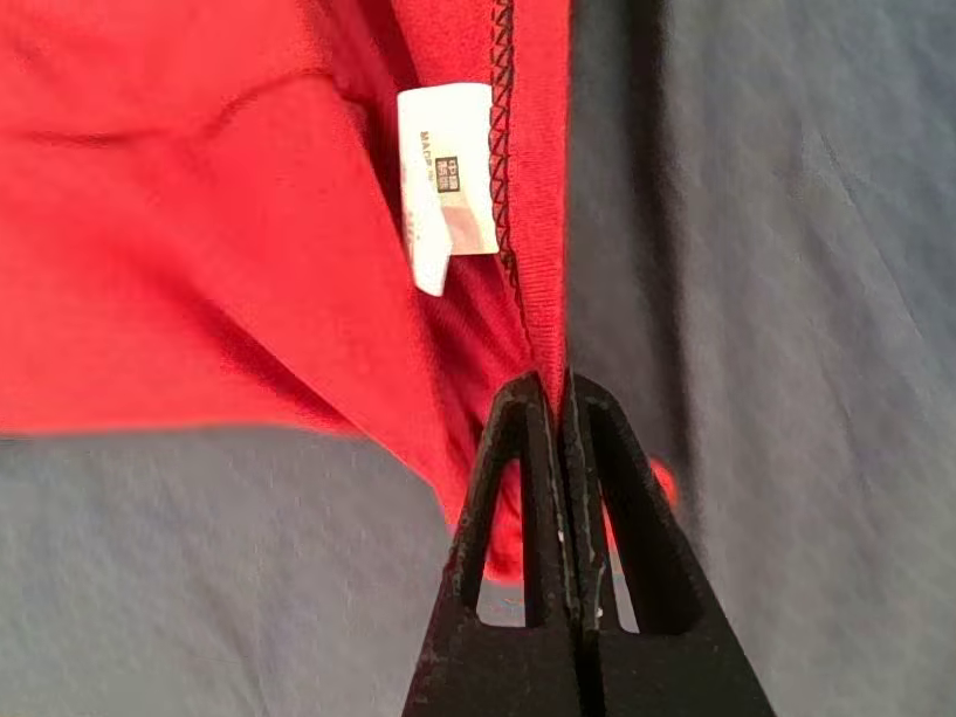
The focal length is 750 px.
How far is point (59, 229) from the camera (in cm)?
15.8
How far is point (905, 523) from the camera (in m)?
0.153
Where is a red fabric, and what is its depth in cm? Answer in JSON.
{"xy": [68, 188], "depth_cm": 15.6}
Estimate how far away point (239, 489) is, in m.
0.180
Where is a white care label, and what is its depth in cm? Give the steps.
Location: (448, 109)
Edge pixels: (443, 86), (451, 255)
Size in the image = √((451 − 443)² + (255 − 86)²) = 169 px
Real size ≈ 2.7 cm
Distance = focal length × real size ÷ size in the image = 750 × 2.7 ÷ 169 = 12.0 cm
